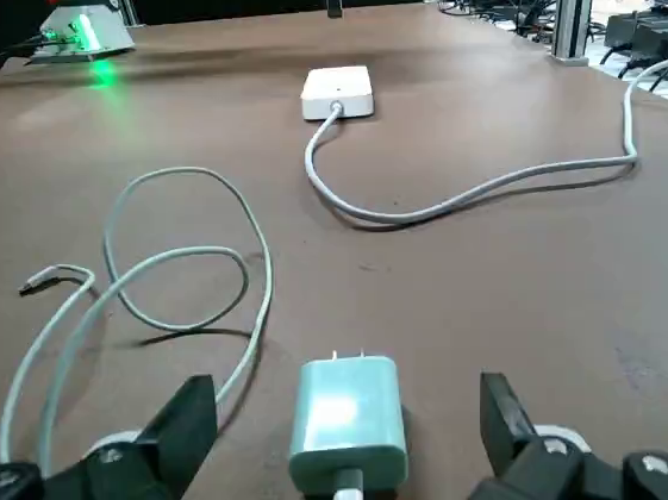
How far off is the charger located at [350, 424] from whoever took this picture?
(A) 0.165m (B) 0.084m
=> (A)
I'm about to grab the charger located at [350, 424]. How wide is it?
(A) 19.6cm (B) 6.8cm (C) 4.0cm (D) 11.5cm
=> (C)
